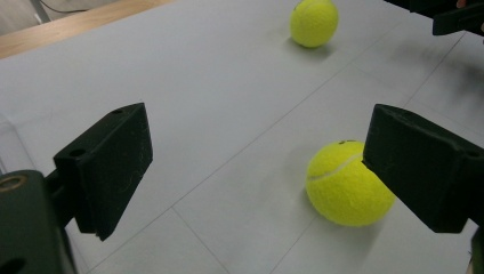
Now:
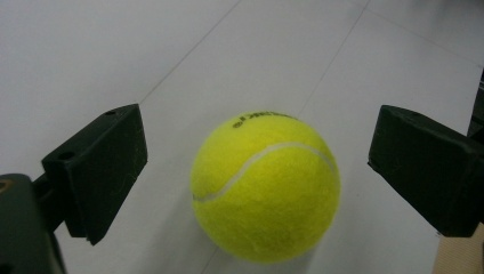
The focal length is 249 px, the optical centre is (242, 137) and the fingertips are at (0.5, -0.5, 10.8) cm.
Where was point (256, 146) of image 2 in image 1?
[355, 151]
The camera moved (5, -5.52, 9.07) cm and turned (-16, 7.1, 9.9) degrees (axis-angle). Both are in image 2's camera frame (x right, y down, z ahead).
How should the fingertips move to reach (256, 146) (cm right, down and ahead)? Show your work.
In image 1: (355, 151)
Lens distortion: small
With the camera's turn undone = (355, 151) rotated by (16, -7.1, -9.9) degrees = (317, 65)
Shift in y = 65 - 146 = -81 px
Pixels from centre = 65 - 137 = -72 px
Depth = (focal length * move down - pixels from centre * move ahead) / shift = (249 * (-5.52) - (-72) * 9.07) / (-81) = (-1374.48 - (-653.04)) / (-81) = -721.44 / (-81) = 8.9 cm
Right of the camera = (x - centre x) * depth / focal length = (256 - 242) * 8.9 / 249 = 0.5 cm
Down from the camera = (y - centre y) * depth / focal length = (146 - 137) * 8.9 / 249 = 0.3 cm
Offset = (right, down, depth) - fingertips = (0.5, 0.3, 8.9) - (0.5, -0.5, 10.8) = (0.0, 0.8, -1.9) cm
Between the fingers? yes
